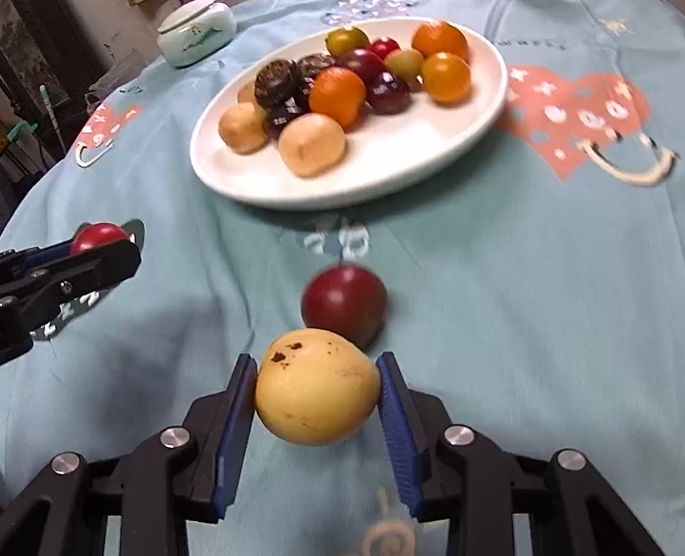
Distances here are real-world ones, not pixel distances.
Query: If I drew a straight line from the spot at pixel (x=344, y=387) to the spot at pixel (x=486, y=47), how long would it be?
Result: 27.7 cm
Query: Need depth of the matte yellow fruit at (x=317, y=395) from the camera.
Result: 9.7 cm
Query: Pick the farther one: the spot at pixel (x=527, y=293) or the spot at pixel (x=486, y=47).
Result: the spot at pixel (x=486, y=47)
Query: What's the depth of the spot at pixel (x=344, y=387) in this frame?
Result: 10.0 cm
